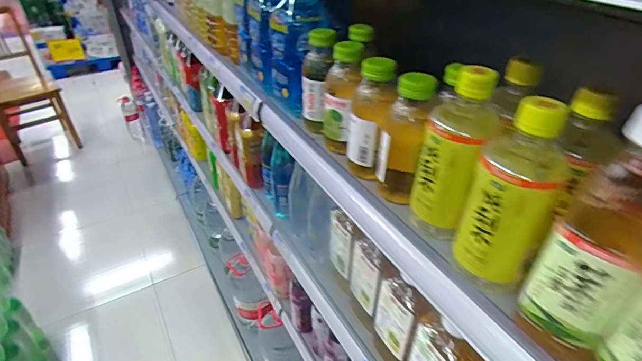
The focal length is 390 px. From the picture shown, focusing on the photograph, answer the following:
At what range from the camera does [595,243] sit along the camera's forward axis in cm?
25.5

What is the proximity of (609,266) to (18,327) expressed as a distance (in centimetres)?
176.7

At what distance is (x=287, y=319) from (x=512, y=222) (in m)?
0.86

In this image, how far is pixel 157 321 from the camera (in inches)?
68.66

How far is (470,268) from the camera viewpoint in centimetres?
36.0

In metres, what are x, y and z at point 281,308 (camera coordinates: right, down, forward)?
(-0.108, 0.345, 1.064)

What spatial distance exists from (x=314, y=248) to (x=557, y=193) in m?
0.52

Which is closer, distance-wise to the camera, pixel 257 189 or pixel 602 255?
pixel 602 255

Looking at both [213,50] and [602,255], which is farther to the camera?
[213,50]

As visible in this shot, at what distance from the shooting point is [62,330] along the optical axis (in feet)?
5.57

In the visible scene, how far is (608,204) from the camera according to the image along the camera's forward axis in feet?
0.81

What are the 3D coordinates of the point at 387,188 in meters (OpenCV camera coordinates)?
(0.082, 0.009, 0.488)

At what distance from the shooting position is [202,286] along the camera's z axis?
5.650ft

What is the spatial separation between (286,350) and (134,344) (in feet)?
2.54

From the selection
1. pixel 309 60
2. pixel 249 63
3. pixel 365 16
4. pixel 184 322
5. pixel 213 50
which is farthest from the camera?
pixel 184 322

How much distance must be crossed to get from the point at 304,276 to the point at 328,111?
0.42m

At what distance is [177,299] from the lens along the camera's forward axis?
1.73 metres

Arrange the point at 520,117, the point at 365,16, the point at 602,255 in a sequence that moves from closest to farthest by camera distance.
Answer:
the point at 602,255 < the point at 520,117 < the point at 365,16

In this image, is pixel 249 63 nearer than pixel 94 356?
Yes

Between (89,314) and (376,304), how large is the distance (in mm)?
1661

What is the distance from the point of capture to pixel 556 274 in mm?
279

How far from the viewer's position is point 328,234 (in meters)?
0.72

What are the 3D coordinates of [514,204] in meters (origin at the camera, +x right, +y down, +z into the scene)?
(0.151, 0.018, 0.308)
